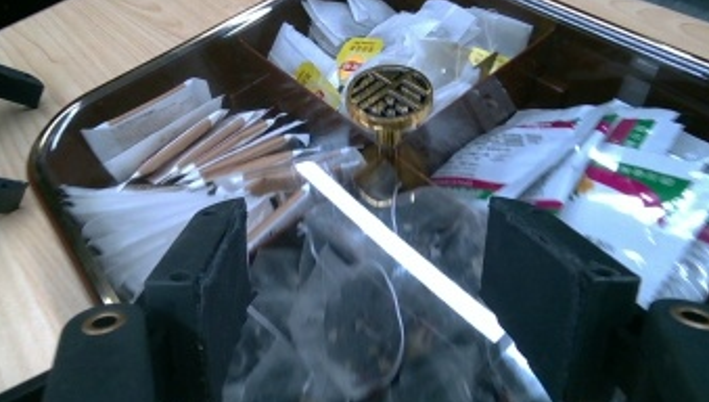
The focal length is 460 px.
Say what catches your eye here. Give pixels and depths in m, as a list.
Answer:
- gold knob (390, 97): 0.169 m
- lid (377, 300): 0.156 m

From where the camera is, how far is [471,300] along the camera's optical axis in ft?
0.500

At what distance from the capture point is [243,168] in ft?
0.664

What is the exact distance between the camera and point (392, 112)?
0.165m

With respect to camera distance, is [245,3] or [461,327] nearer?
[461,327]

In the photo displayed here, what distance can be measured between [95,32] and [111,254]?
0.277 metres

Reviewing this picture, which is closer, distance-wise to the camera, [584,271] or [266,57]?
[584,271]

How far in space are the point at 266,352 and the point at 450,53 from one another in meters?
0.171

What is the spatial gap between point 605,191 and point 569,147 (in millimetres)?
23

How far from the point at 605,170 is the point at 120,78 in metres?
0.231

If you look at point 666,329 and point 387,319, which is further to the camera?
point 387,319

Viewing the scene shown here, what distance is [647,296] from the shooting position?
6.33 inches

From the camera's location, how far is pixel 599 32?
229 mm

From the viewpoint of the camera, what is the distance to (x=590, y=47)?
235 millimetres

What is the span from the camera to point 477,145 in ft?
0.770

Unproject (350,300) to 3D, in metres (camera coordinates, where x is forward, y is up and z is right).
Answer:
(0.157, -0.034, -0.002)

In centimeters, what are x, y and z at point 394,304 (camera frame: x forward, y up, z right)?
(15.5, -3.5, 1.3)

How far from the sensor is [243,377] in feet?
0.466
